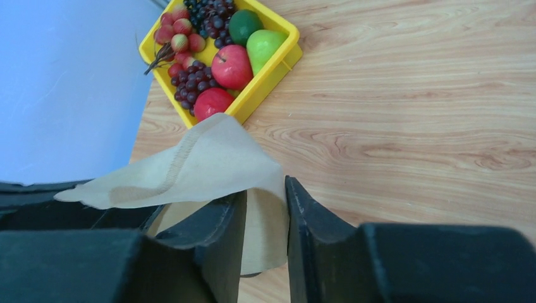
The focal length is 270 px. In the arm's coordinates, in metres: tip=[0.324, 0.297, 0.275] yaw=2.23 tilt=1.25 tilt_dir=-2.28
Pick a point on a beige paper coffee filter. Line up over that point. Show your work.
Beige paper coffee filter: pixel (217, 165)
Spot straight below the gripper: (254, 182)
Offset right in the image ≈ -0.003 m
Offset up in the image ≈ 0.004 m
Image right, in the arm's axes = (cos(yaw), sin(yaw)) = (cos(2.23), sin(2.23)) = (-0.612, 0.790)
Image up, in the arm's axes = (-sin(yaw), cos(yaw)) = (-0.790, -0.612)
Move = offset right · image right + offset up · image up = -0.003 · (-0.612, 0.790) + 0.004 · (-0.790, -0.612) = (-0.001, -0.005) m
New position = tip + move = (0.324, 0.297) + (-0.001, -0.005) = (0.323, 0.292) m
Length of the move = √((-0.001)² + (-0.005)²) = 0.005 m
Lined up already (within 0.02 m)? 0.005 < 0.02, so yes
